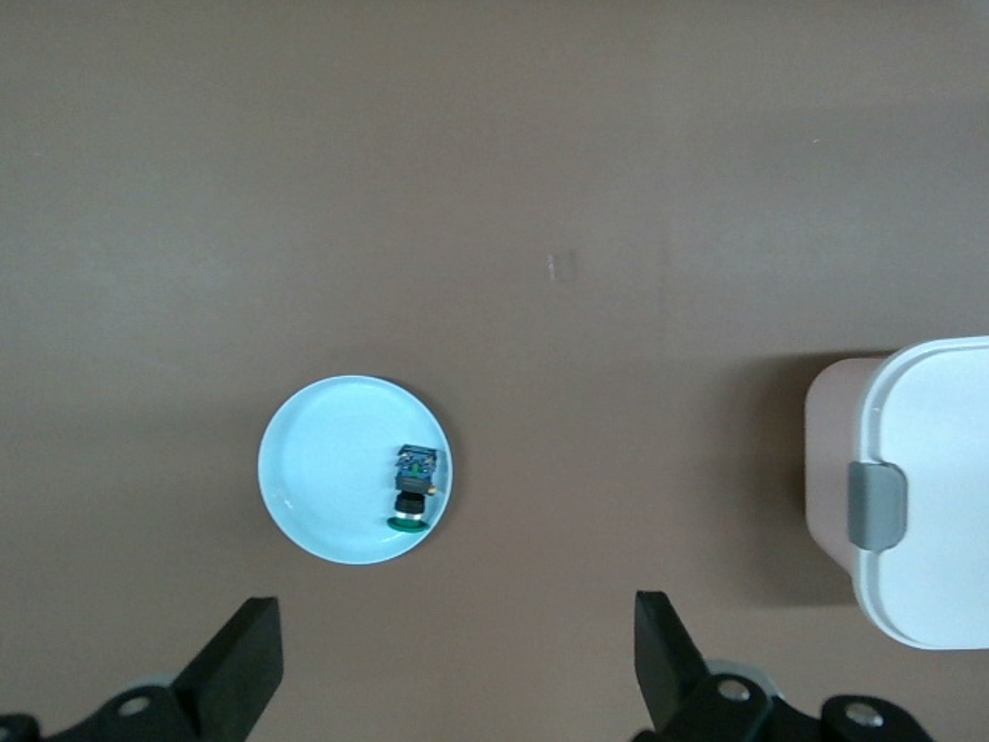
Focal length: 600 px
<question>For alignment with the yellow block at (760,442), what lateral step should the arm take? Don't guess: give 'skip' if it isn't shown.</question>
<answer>skip</answer>
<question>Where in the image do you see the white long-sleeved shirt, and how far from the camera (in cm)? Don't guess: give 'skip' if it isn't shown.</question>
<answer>skip</answer>
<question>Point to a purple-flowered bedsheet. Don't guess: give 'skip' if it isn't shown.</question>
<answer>skip</answer>
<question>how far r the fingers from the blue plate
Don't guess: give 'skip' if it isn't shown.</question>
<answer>About 44.4 cm</answer>
